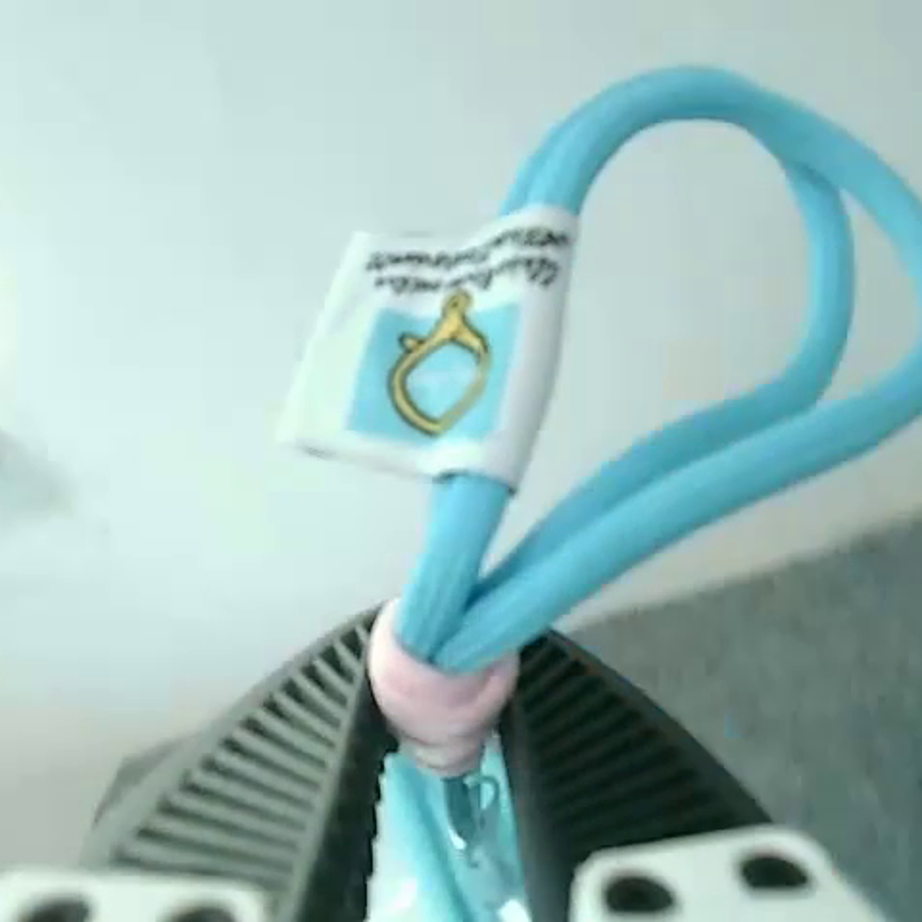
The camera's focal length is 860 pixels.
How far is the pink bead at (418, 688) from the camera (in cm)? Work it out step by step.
Real size ≈ 1.7 cm
Endpoints: (371, 668), (496, 722)
Size in the image = √((496 − 371)² + (722 − 668)²) = 136 px
Distance from the camera = focal length × real size / size in the image = 860 × 1.7 / 136 = 10.8 cm
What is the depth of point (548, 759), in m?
0.09
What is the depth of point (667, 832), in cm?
8.3
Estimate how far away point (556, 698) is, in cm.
10.1
